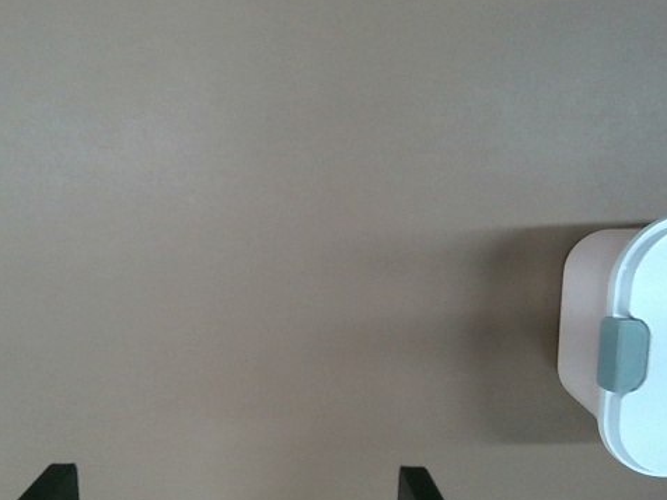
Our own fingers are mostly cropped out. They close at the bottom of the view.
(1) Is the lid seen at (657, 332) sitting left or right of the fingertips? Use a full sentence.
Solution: To grasp the lid seen at (657, 332), the jaws have to slide right.
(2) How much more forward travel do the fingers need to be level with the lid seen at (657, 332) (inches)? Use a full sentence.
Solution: The approach depth from the fingertips to the lid seen at (657, 332) is about 12 in.
